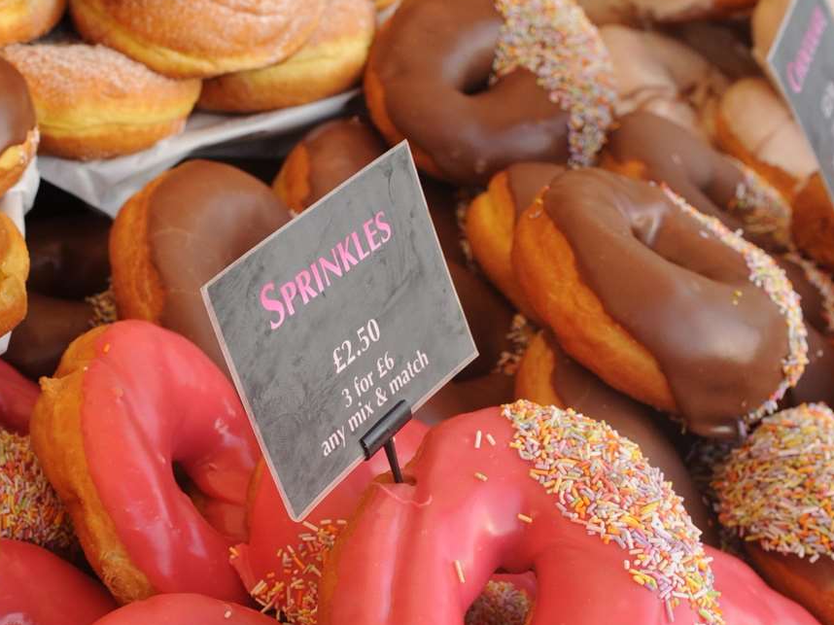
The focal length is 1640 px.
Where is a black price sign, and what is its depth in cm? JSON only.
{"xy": [339, 327], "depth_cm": 44.0}
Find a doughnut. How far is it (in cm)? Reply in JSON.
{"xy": [521, 527], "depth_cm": 44.0}
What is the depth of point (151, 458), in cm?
47.7
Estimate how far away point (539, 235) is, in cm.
57.1
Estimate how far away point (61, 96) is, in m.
0.649
